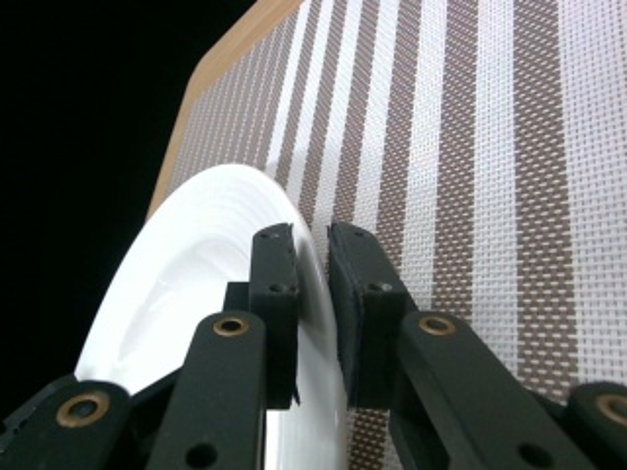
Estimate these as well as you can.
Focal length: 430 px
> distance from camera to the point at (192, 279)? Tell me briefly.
The range from the camera to the point at (192, 279) is 20.1 cm.
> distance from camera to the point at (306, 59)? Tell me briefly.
The range from the camera to the point at (306, 59) is 22.6 cm.
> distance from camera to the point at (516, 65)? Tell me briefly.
The range from the camera to the point at (516, 65) is 12.5 cm.
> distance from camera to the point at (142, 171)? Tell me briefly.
The range from the camera to the point at (142, 171) is 103.4 cm.
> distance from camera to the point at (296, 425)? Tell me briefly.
The range from the camera to the point at (296, 425) is 8.2 cm.
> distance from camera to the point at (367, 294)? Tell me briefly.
The range from the camera to the point at (367, 294) is 7.6 cm.
